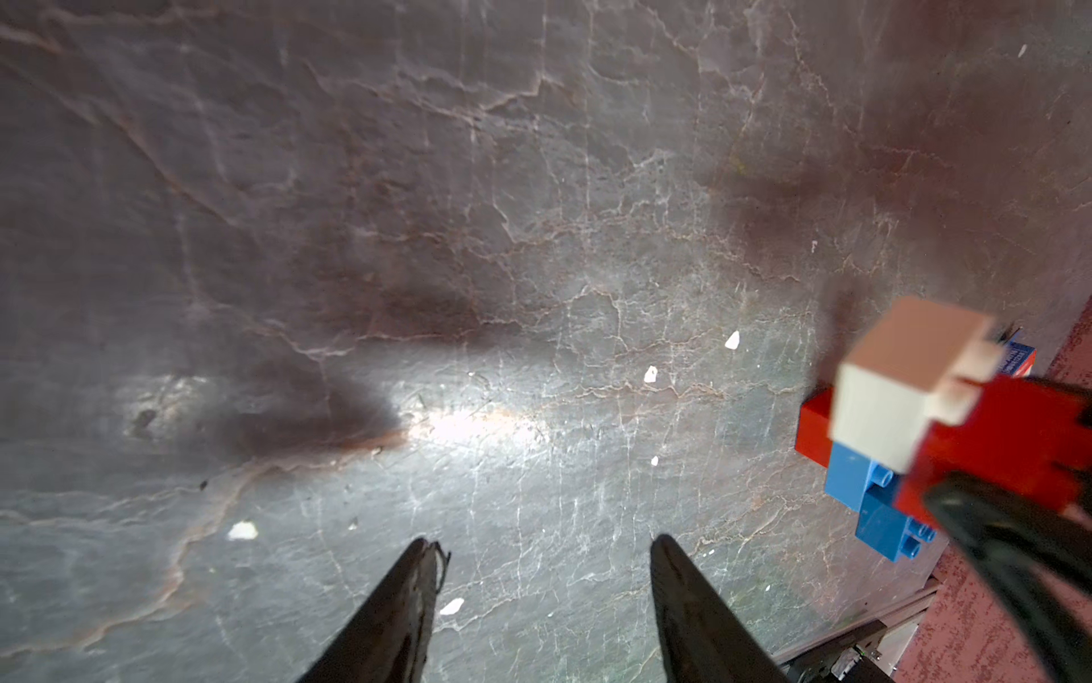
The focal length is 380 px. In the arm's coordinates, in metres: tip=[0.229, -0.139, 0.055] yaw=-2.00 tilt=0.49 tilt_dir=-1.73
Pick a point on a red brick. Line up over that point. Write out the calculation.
Red brick: at (815, 431)
Going straight down, the gripper lands at: (482, 453)
Gap right in the picture ~ 0.195 m
Gap up in the picture ~ -0.042 m (measured parallel to the ground, though from here the point appears above the landing spot)
Picture right, in the arm's axes = (cos(yaw), sin(yaw)) = (cos(-2.00), sin(-2.00)) = (-0.416, -0.909)
Picture up, in the arm's axes = (-sin(yaw), cos(yaw)) = (0.909, -0.416)
Move = gap right * picture right + gap up * picture up = 0.195 * (-0.416, -0.909) + (-0.042) * (0.909, -0.416) = (-0.119, -0.160) m
Target = tip + move = (0.229, -0.139) + (-0.119, -0.160) = (0.110, -0.299) m
Length of the move = sqrt((-0.119)**2 + (-0.160)**2) = 0.199 m
Lined up to begin with (within 0.02 m)? 0.199 >= 0.02, so no
